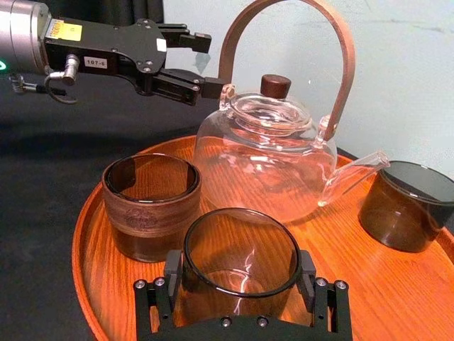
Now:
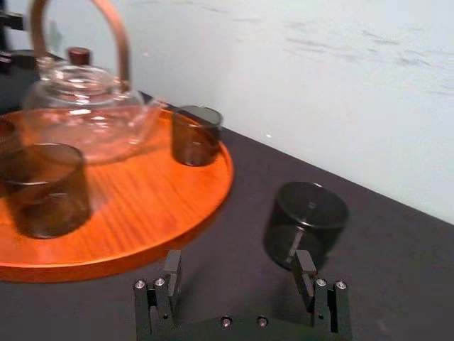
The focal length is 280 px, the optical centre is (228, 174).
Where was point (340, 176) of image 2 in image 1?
out of view
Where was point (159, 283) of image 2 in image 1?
on the gripper
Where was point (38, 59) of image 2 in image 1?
[223, 86]
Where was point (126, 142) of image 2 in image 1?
[313, 203]
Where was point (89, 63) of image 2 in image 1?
[284, 97]
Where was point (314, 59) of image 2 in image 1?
out of view
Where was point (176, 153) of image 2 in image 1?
[368, 224]
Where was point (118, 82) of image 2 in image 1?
[325, 126]
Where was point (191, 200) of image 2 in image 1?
[419, 318]
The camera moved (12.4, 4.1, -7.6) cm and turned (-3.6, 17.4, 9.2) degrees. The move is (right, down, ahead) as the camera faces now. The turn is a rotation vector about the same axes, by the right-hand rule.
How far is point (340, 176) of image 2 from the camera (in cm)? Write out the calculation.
In image 1: out of view, so can't triangulate
Depth by eye: about 42.1 cm
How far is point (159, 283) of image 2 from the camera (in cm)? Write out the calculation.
In image 1: it moves with the camera, so can't triangulate
Depth by eye: about 15.0 cm
